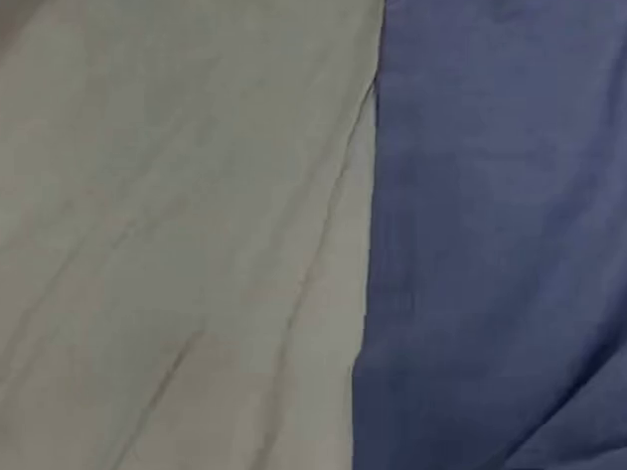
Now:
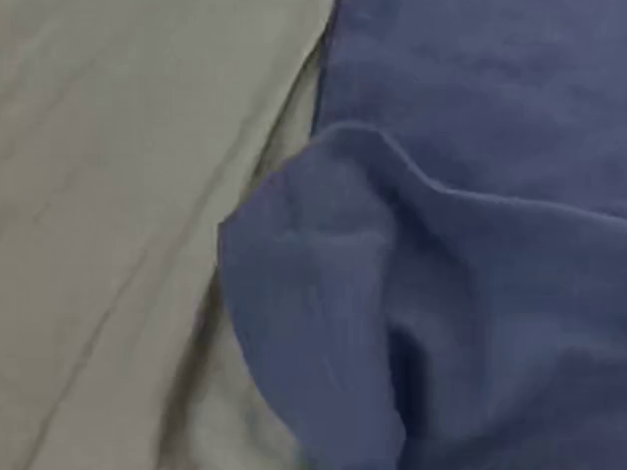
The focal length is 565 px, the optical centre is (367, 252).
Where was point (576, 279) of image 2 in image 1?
[553, 178]
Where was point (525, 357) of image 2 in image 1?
[527, 223]
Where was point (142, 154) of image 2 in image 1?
[274, 153]
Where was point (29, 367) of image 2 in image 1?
[217, 267]
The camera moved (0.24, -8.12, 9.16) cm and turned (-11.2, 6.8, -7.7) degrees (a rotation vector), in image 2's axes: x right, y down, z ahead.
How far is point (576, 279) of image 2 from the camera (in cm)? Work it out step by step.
In image 1: (553, 178)
Lens distortion: too large to triangulate
Estimated depth ≈ 15.7 cm
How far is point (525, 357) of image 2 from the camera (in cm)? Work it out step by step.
In image 1: (527, 223)
Lens distortion: small
With the camera's turn undone = (527, 223) rotated by (11.2, -6.8, 7.7) degrees = (470, 130)
Shift in y = 130 − 357 = -227 px
Pixels from centre = 130 − 252 = -122 px
Depth = (focal length × move down − pixels from centre × move ahead) / shift = (565 × (-8.12) − (-122) × 9.16) / (-227) = (-4587.8 − (-1117.52)) / (-227) = -3470.28 / (-227) = 15.3 cm
